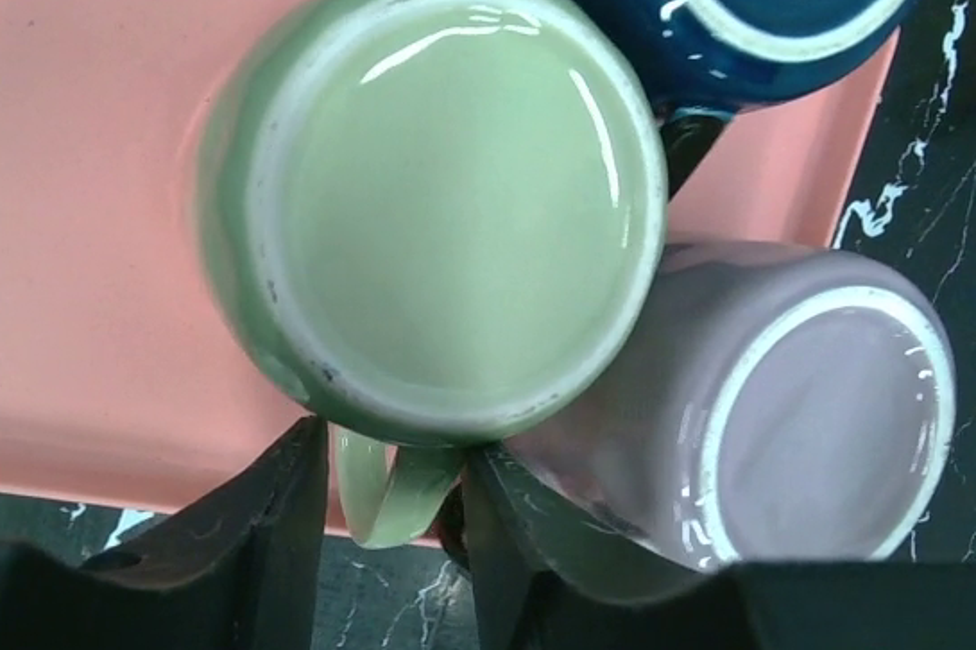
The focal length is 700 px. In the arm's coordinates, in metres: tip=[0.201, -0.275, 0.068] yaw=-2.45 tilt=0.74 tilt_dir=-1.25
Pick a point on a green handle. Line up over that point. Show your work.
Green handle: at (393, 502)
Spot straight below the gripper: (396, 442)
Offset right in the picture ≈ -0.003 m
Offset up in the picture ≈ -0.011 m
Picture right, in the arm's axes = (cos(yaw), sin(yaw)) = (cos(-2.45), sin(-2.45)) = (-0.770, -0.638)
Picture up, in the arm's axes = (-sin(yaw), cos(yaw)) = (0.638, -0.770)
Move = offset right * picture right + offset up * picture up = -0.003 * (-0.770, -0.638) + (-0.011) * (0.638, -0.770) = (-0.005, 0.010) m
New position = tip + move = (0.201, -0.275) + (-0.005, 0.010) = (0.196, -0.265) m
Length of the move = sqrt((-0.005)^2 + 0.010^2) = 0.011 m
Lined up before moving (within 0.02 m)? 0.011 < 0.02, so yes
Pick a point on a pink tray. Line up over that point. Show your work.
Pink tray: at (31, 344)
Spot straight below the gripper: (396, 442)
Offset right in the picture ≈ -0.079 m
Offset up in the picture ≈ 0.015 m
Picture right, in the arm's axes = (cos(yaw), sin(yaw)) = (cos(-2.45), sin(-2.45)) = (-0.770, -0.638)
Picture up, in the arm's axes = (-sin(yaw), cos(yaw)) = (0.638, -0.770)
Move = offset right * picture right + offset up * picture up = -0.079 * (-0.770, -0.638) + 0.015 * (0.638, -0.770) = (0.070, 0.039) m
New position = tip + move = (0.201, -0.275) + (0.070, 0.039) = (0.271, -0.236) m
Length of the move = sqrt(0.070^2 + 0.039^2) = 0.080 m
Lined up before moving (within 0.02 m)? 0.080 >= 0.02, so no
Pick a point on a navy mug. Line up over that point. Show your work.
Navy mug: at (735, 13)
Spot straight below the gripper: (396, 442)
Offset right in the picture ≈ 0.051 m
Offset up in the picture ≈ 0.084 m
Picture right, in the arm's axes = (cos(yaw), sin(yaw)) = (cos(-2.45), sin(-2.45)) = (-0.770, -0.638)
Picture up, in the arm's axes = (-sin(yaw), cos(yaw)) = (0.638, -0.770)
Move = offset right * picture right + offset up * picture up = 0.051 * (-0.770, -0.638) + 0.084 * (0.638, -0.770) = (0.014, -0.097) m
New position = tip + move = (0.201, -0.275) + (0.014, -0.097) = (0.215, -0.372) m
Length of the move = sqrt(0.014^2 + (-0.097)^2) = 0.098 m
Lined up before moving (within 0.02 m)? 0.098 >= 0.02, so no
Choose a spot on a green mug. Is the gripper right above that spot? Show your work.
Green mug: at (432, 176)
Spot straight below the gripper: (396, 442)
Offset right in the picture ≈ -0.006 m, after correcting for the viewing angle (in raw pixels, the point is right of the landing spot)
Offset up in the picture ≈ 0.053 m
Picture right, in the arm's axes = (cos(yaw), sin(yaw)) = (cos(-2.45), sin(-2.45)) = (-0.770, -0.638)
Picture up, in the arm's axes = (-sin(yaw), cos(yaw)) = (0.638, -0.770)
Move = offset right * picture right + offset up * picture up = -0.006 * (-0.770, -0.638) + 0.053 * (0.638, -0.770) = (0.038, -0.037) m
New position = tip + move = (0.201, -0.275) + (0.038, -0.037) = (0.239, -0.312) m
Length of the move = sqrt(0.038^2 + (-0.037)^2) = 0.053 m
Lined up (within 0.02 m)? 0.053 >= 0.02, so no
